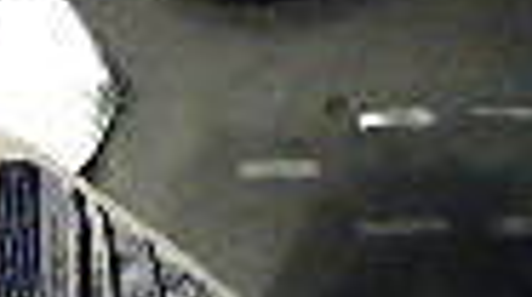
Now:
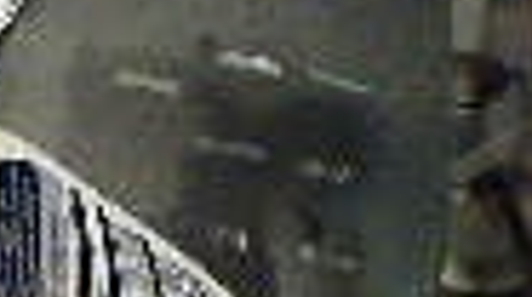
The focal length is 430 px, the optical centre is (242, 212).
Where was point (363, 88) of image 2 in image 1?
[531, 114]
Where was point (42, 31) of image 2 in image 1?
[147, 137]
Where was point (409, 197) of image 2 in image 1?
out of view
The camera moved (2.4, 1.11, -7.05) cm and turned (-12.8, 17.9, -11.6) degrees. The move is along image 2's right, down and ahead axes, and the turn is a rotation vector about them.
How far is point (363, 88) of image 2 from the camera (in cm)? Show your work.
Match in image 1: (531, 114)
Lens distortion: too large to triangulate
Depth by eye: about 34.5 cm
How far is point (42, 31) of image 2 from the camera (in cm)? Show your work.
Match in image 1: (147, 137)
Lens distortion: too large to triangulate
Depth by eye: about 33.5 cm
